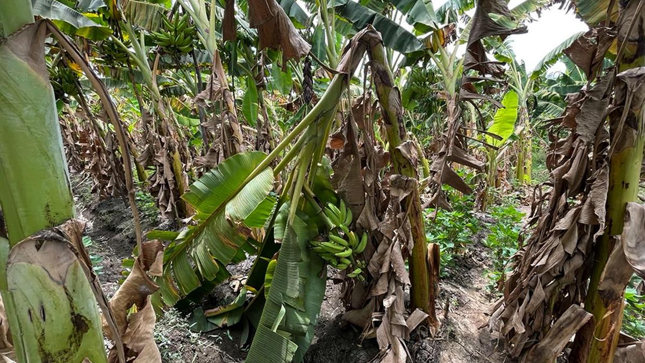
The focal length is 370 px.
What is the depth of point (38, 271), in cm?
95.3
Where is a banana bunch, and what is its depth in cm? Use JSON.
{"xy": [339, 243], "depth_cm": 229.3}
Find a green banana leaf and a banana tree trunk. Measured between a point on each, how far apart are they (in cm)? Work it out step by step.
Green banana leaf: at (216, 225), depth ≈ 251.3 cm
Banana tree trunk: at (407, 170), depth ≈ 229.7 cm
Offset across the image ≈ 130.3 cm
Depth offset = 251.3 − 229.7 = 21.6 cm
Distance = √(offset across the image² + depth offset²) = √(130.3² + 21.6²) = 132.1 cm
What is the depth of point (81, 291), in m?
1.011
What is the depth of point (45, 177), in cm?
97.3
